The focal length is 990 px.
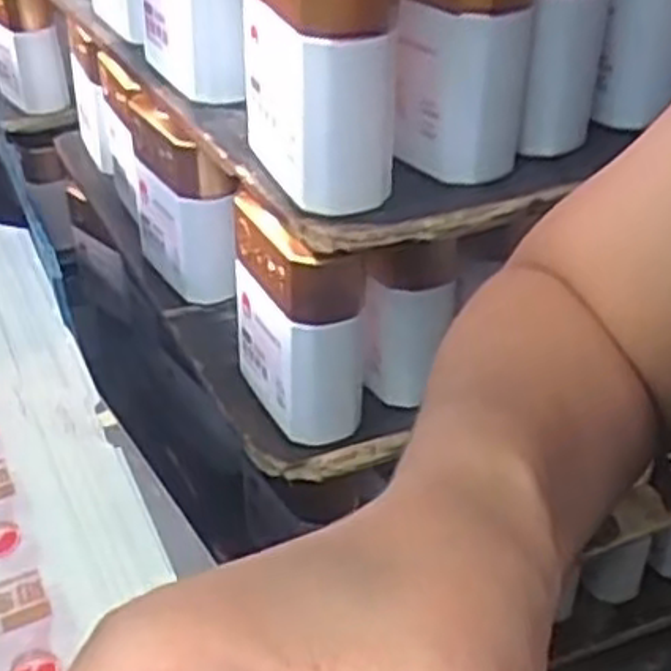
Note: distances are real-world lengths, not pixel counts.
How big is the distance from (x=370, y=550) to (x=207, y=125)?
0.490m

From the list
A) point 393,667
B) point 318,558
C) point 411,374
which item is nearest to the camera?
point 393,667

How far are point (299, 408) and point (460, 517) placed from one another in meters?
0.471

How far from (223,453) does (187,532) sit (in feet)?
1.694

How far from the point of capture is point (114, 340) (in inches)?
47.45

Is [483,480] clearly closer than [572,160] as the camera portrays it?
Yes

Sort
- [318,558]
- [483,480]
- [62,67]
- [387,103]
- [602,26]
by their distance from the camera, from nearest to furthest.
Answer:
[318,558] → [483,480] → [387,103] → [602,26] → [62,67]

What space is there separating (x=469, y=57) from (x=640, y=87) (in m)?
0.148

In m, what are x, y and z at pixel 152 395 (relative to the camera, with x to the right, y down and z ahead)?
(-0.189, 0.062, 1.008)

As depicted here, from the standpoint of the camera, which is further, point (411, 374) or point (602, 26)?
point (411, 374)

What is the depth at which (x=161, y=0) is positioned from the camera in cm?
64.1

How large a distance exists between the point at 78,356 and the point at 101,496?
0.318ft

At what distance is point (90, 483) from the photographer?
411mm

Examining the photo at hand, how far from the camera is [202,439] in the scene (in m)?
0.931

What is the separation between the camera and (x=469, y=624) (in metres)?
0.149

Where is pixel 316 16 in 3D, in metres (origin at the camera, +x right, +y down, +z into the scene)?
(-0.009, -0.149, 0.469)

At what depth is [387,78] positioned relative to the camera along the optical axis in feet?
1.580

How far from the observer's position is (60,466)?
418 millimetres

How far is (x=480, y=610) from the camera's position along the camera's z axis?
0.154m

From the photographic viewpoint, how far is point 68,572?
0.372 meters

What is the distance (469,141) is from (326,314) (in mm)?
135

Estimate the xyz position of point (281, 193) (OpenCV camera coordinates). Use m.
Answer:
(-0.029, -0.076, 0.536)

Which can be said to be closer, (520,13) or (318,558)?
(318,558)
